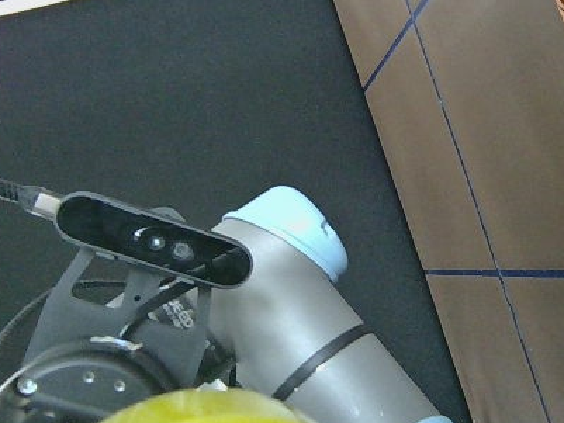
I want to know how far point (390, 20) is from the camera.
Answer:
105.8cm from the camera.
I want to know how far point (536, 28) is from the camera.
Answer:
63.2cm from the camera.
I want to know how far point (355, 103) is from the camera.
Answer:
136.8cm from the camera.
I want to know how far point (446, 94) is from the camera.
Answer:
91.8cm from the camera.
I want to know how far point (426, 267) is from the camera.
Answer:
129.6cm from the camera.
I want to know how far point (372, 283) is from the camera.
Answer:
133.2cm from the camera.
